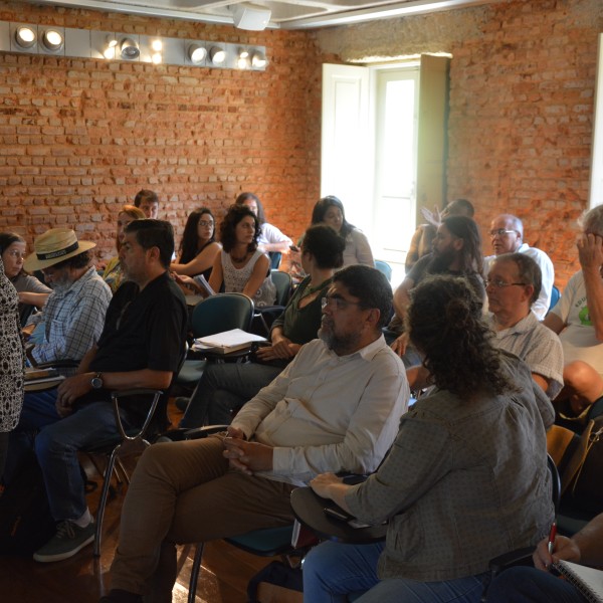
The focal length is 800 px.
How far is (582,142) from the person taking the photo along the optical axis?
6473mm

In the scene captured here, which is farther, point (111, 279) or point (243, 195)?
point (243, 195)

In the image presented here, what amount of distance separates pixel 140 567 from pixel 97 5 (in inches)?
241

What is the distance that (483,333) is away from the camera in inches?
80.4

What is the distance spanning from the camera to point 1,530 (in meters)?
3.42

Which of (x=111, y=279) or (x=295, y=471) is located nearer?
(x=295, y=471)

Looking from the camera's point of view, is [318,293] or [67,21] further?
[67,21]

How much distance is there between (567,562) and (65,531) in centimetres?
232

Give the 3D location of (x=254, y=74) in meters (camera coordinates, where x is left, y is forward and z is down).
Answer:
(0.51, 8.81, -2.48)

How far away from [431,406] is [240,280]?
3.90 meters

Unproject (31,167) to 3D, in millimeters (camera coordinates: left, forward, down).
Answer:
(2511, 7480, -1249)

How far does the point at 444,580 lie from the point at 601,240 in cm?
250

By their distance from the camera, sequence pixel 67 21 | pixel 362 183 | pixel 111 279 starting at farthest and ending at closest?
pixel 362 183 → pixel 67 21 → pixel 111 279

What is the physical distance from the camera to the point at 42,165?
7.55 m

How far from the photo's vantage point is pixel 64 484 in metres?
3.40

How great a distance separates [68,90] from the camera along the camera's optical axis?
7559 millimetres

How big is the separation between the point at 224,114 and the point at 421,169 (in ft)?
7.76

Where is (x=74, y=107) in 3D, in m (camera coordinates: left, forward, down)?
(2.15, 7.64, -1.85)

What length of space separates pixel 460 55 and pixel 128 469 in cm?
497

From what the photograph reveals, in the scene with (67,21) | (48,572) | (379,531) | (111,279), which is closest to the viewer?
(379,531)

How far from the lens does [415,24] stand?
25.4 ft

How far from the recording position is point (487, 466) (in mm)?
1926

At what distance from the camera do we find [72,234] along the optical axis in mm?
4008
